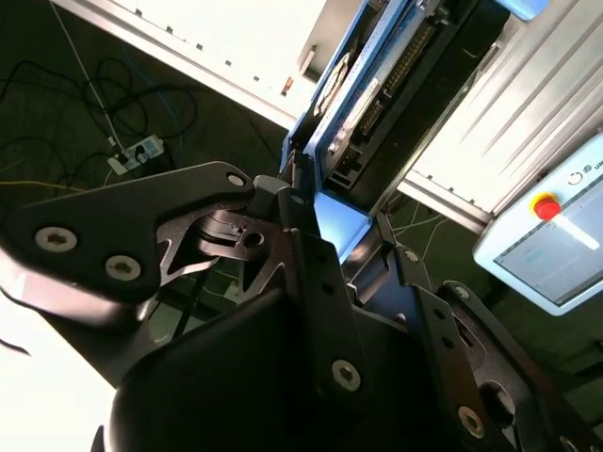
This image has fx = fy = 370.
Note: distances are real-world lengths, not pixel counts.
(1) How far do you reckon pixel (563, 203) is from pixel (400, 396)?
Solution: 55.3 cm
(2) For this image, determine the depth of pixel (145, 200).
Solution: 8.6 cm
(3) farther from camera: pixel (563, 203) or pixel (82, 287)?
Solution: pixel (563, 203)
(4) Is the distance from the camera to pixel (531, 158) smaller than the distance from the camera to pixel (151, 266)? (yes/no)
Solution: no
